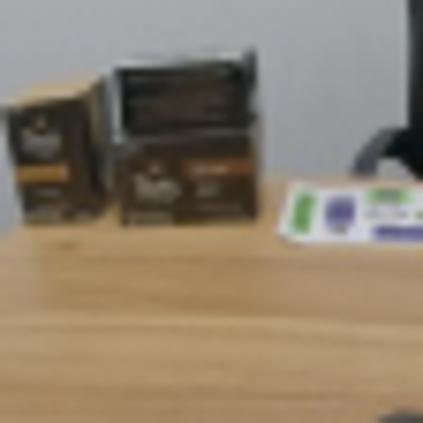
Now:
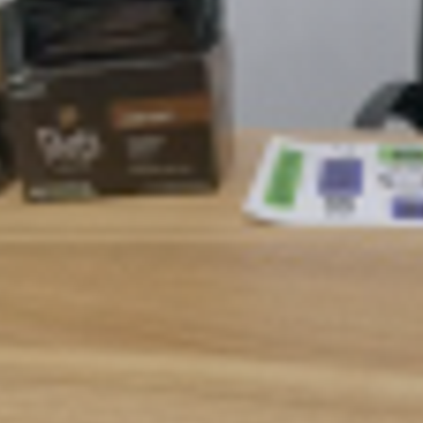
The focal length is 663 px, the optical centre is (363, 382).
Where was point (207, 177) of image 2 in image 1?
[249, 212]
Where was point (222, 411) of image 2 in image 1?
[272, 345]
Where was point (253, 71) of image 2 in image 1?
[266, 116]
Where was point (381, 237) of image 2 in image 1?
[366, 252]
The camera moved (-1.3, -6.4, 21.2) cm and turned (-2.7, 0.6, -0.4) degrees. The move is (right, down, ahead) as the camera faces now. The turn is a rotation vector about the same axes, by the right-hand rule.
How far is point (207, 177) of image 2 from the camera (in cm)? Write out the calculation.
Match in image 1: (249, 212)
Lens distortion: too large to triangulate
Depth ≈ 42.4 cm
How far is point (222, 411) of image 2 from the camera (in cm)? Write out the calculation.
Match in image 1: (272, 345)
Lens distortion: small
Without the rotation = (272, 345) rotated by (2.7, -0.6, 0.4) degrees = (265, 313)
Disparity in y = 313 − 411 = -98 px
Pixels from centre = 313 − 382 = -69 px
Depth = (focal length × move down − pixels from centre × move ahead) / disparity = (663 × (-6.4) − (-69) × 21.2) / (-98) = (-4243.2 − (-1462.8)) / (-98) = -2780.4 / (-98) = 28.4 cm
